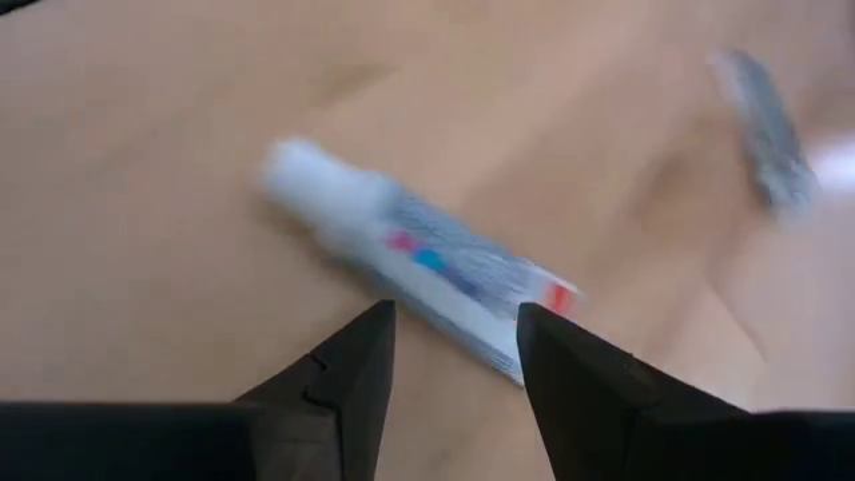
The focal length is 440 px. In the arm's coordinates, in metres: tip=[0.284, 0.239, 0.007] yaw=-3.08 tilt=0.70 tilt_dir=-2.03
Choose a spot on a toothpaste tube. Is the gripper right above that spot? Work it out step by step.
Toothpaste tube: at (406, 254)
Going straight down, the gripper lands at: (451, 320)
Error right in the picture ≈ -0.016 m
Error up in the picture ≈ 0.015 m
Picture right, in the arm's axes = (cos(yaw), sin(yaw)) = (cos(-3.08), sin(-3.08)) = (-0.998, -0.062)
Picture up, in the arm's axes = (-sin(yaw), cos(yaw)) = (0.062, -0.998)
Move = error right × picture right + error up × picture up = -0.016 × (-0.998, -0.062) + 0.015 × (0.062, -0.998) = (0.017, -0.014) m
Goal = tip + move = (0.284, 0.239) + (0.017, -0.014) = (0.301, 0.225) m
Length of the move = √(0.017² + (-0.014)²) = 0.022 m
Lined up (within 0.02 m)? 0.022 ≥ 0.02, so no
